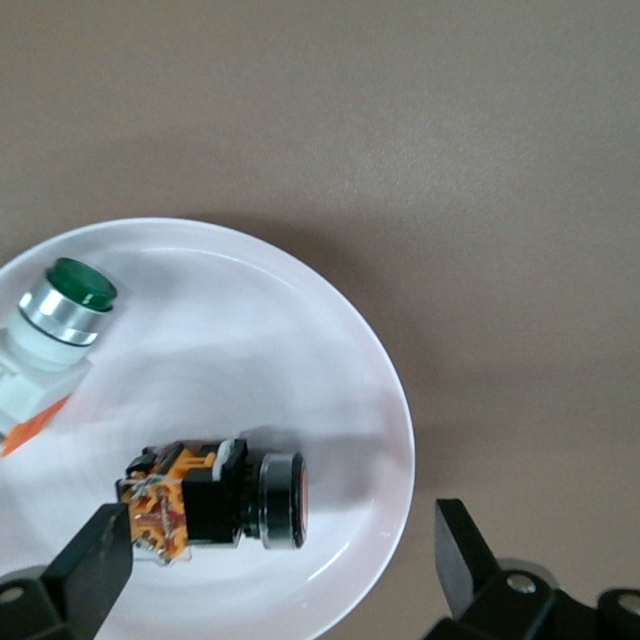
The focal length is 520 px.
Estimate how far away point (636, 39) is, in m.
0.179
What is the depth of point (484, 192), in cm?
19.0
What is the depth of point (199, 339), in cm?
20.1
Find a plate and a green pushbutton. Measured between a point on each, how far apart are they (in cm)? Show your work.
Plate: at (228, 340), depth ≈ 20.0 cm
Green pushbutton: at (83, 286), depth ≈ 17.3 cm
Gap across the image ≈ 4.9 cm
Depth gap = 20.0 - 17.3 = 2.7 cm
Total distance = sqrt(gap across the image^2 + depth gap^2) = sqrt(4.9^2 + 2.7^2) = 5.6 cm
